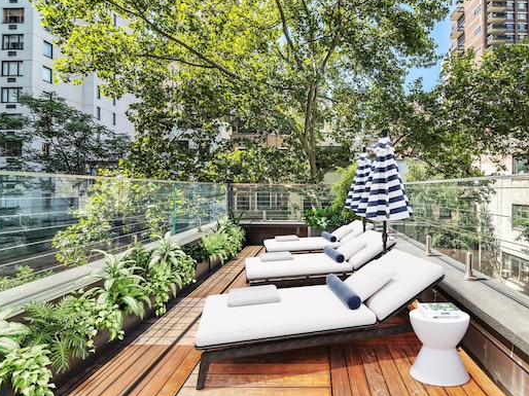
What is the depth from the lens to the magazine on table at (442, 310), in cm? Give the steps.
Opposite edges: (419, 310), (460, 310)
Actual size across the line of sight ≈ 31.0 cm
Size in pixels = 460 − 419 = 41 px
Focal length ≈ 360 px
Distance = focal length × actual size / size in pixels = 360 × 31.0 / 41 = 272.2 cm
